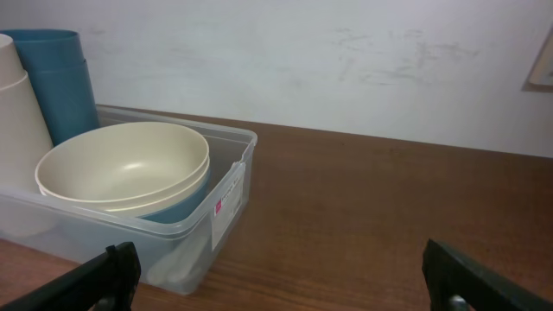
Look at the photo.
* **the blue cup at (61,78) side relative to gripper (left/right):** Left
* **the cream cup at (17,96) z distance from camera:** 258 millimetres
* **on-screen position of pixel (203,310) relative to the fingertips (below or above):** Below
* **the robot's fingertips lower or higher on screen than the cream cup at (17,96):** Lower
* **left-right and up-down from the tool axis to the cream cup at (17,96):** 239 millimetres to the left, 13 millimetres up
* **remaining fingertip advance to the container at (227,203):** 165 millimetres
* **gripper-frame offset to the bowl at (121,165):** 207 millimetres to the left, 98 millimetres down, 262 millimetres forward
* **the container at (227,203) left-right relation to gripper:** Left
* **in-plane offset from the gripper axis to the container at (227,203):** 48 millimetres to the left, 91 millimetres down
